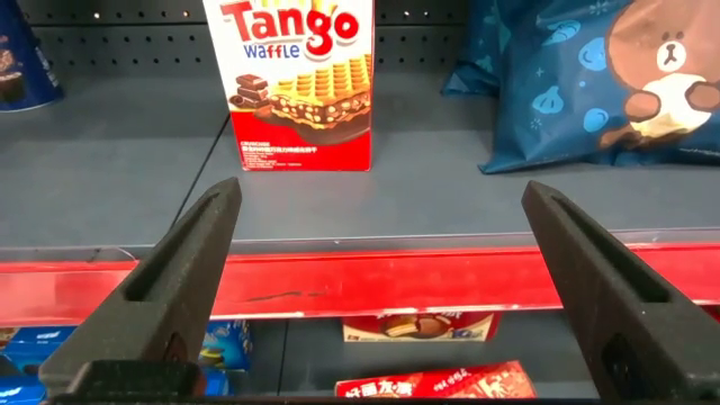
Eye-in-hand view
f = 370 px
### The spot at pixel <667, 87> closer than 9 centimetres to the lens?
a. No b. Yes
a. No

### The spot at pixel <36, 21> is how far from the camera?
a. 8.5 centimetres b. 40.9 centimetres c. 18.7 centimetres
b. 40.9 centimetres

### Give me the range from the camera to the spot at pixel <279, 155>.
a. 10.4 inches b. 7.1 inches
a. 10.4 inches

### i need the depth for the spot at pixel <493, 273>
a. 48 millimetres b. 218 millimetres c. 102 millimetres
b. 218 millimetres

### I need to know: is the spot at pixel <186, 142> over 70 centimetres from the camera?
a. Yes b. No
b. No

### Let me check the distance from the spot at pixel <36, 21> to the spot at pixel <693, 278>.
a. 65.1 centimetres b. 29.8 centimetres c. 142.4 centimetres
a. 65.1 centimetres

